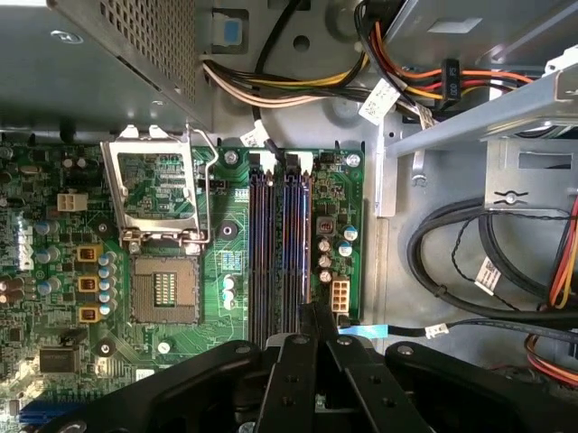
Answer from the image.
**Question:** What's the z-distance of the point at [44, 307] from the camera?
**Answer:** 0.216 m

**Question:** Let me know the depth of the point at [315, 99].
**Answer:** 0.217 m

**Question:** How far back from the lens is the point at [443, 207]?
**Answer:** 0.225 m

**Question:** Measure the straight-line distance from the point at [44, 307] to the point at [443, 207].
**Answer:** 0.255 m

